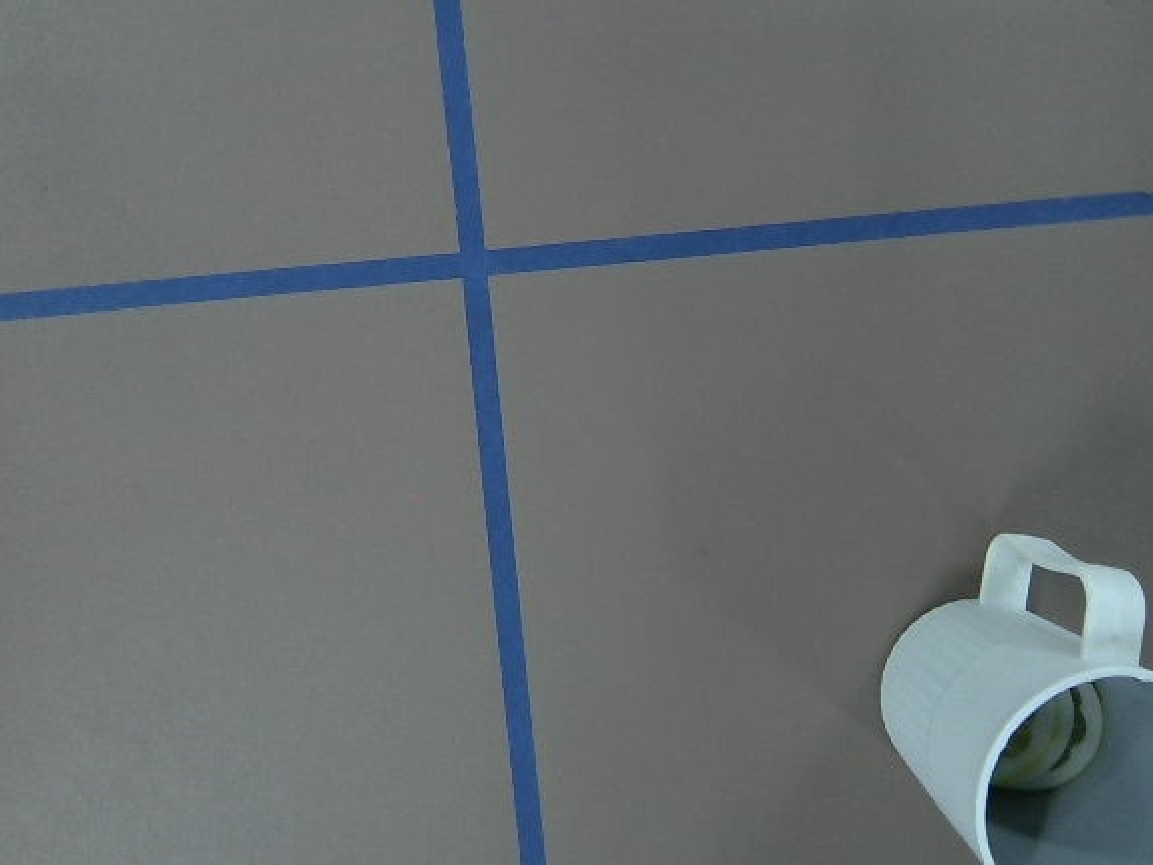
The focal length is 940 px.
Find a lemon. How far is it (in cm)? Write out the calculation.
Location: (1047, 740)
Edges: (1011, 789), (1099, 701)
Apparent size = √((1099 − 1011)² + (789 − 701)²) = 124 px
True size ≈ 4.6 cm
Depth = focal length × true size ÷ apparent size = 940 × 4.6 ÷ 124 = 34.9 cm
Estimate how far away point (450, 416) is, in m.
0.360
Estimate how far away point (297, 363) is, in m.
0.357
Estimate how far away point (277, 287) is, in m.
0.356
